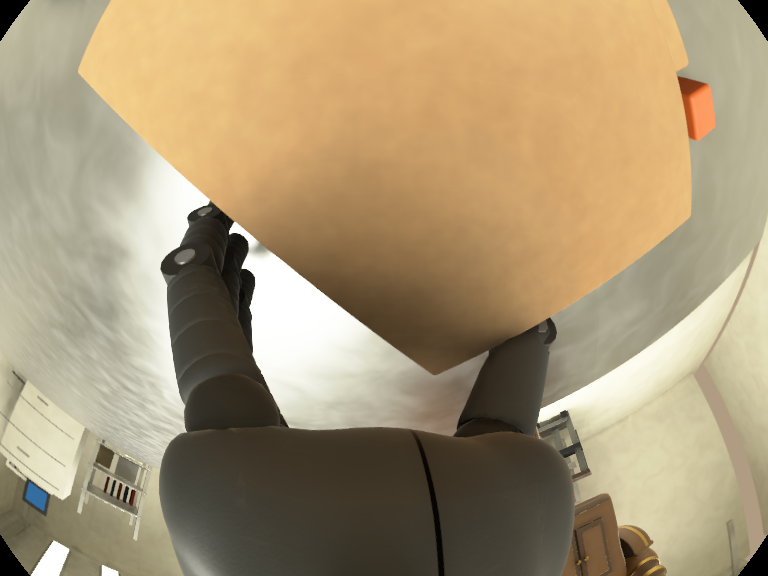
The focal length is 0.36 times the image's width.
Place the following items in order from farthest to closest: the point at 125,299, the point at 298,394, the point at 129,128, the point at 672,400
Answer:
1. the point at 672,400
2. the point at 298,394
3. the point at 125,299
4. the point at 129,128

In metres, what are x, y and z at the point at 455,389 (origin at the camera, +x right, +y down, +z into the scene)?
(0.072, 0.102, 0.256)

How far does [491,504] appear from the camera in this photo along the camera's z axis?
0.026 m

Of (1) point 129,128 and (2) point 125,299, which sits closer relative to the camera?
(1) point 129,128

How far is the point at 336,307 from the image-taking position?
0.585 feet

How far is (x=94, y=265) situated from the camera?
14.5 centimetres

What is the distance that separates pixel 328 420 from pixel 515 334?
0.936 feet

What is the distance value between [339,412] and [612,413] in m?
4.814

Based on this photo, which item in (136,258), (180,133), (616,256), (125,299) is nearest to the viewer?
(180,133)

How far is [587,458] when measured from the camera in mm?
3458

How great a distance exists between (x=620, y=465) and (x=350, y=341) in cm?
598.1

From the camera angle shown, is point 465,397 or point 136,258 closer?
point 136,258

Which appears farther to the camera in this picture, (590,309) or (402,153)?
(590,309)

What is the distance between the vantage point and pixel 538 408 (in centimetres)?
6.6

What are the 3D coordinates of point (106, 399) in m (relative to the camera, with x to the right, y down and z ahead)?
(-0.670, 0.269, 0.379)

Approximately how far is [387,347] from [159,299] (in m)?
0.192

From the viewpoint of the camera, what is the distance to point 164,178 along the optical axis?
0.369ft

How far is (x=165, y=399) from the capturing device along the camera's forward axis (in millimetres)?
305

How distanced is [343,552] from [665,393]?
6.395m

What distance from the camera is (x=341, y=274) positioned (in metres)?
0.067

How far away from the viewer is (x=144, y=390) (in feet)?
0.969

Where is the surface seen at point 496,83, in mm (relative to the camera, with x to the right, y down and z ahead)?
(21, -38, 38)

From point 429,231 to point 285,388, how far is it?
0.813 ft
